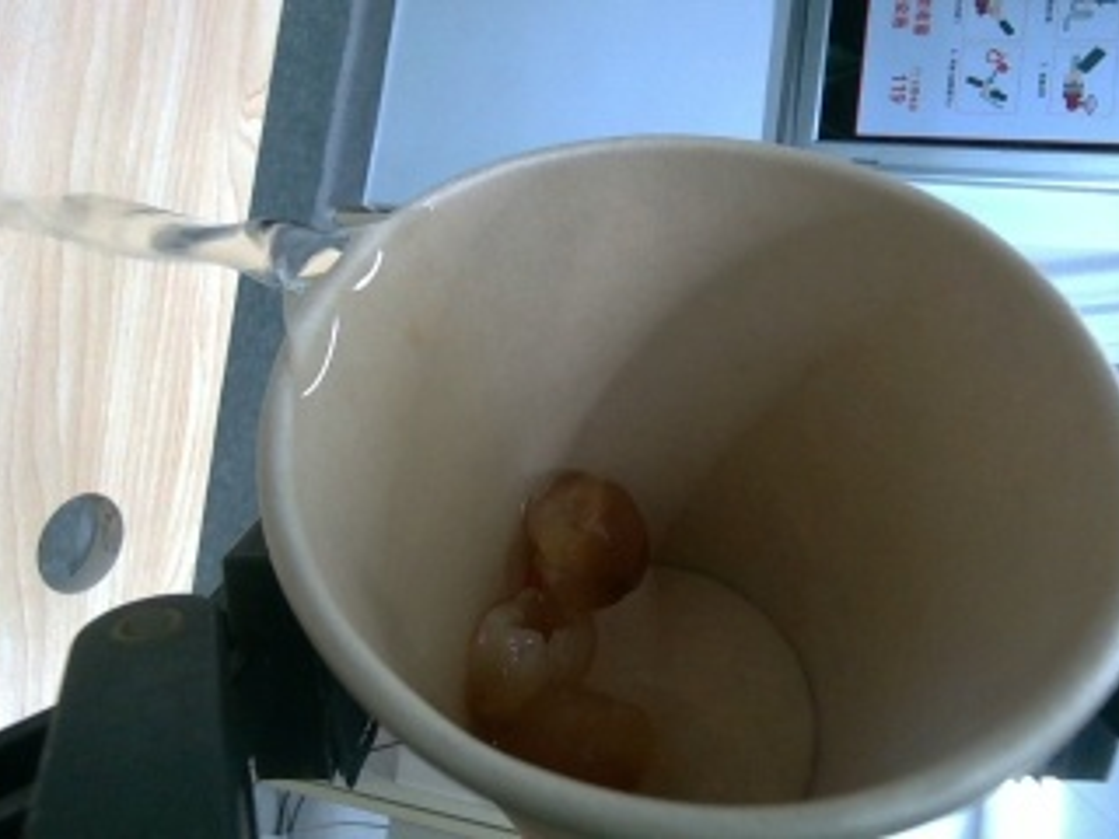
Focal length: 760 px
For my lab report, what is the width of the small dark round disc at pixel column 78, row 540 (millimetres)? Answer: ~40mm
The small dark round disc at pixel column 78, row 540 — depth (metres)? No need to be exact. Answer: ~0.37m
